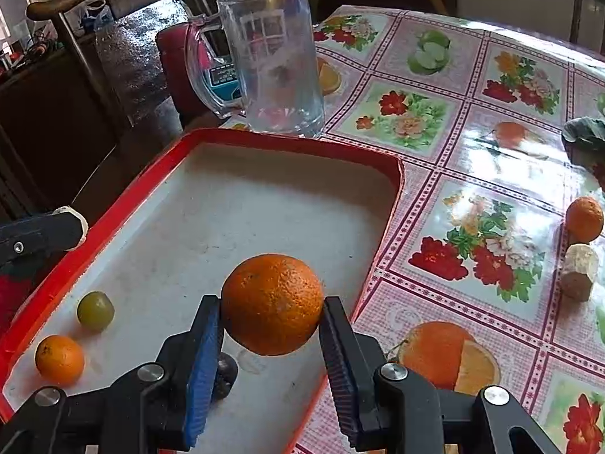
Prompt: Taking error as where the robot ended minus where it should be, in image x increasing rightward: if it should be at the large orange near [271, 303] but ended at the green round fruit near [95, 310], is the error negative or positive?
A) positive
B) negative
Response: B) negative

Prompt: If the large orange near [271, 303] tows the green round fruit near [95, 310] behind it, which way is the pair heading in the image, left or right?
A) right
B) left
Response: A) right

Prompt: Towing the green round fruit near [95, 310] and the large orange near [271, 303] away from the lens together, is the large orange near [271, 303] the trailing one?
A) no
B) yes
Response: B) yes

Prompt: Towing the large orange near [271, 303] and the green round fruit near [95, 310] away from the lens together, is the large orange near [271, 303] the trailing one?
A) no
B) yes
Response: B) yes

